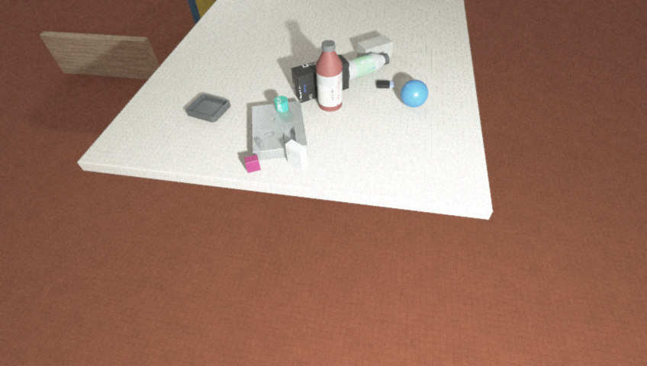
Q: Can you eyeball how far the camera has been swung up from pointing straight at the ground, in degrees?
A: 41
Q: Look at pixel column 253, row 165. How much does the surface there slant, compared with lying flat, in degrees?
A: 89
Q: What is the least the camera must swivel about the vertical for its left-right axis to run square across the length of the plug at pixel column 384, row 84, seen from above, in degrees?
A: 82
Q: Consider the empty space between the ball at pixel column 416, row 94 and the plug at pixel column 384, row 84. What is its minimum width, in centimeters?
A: 5.3
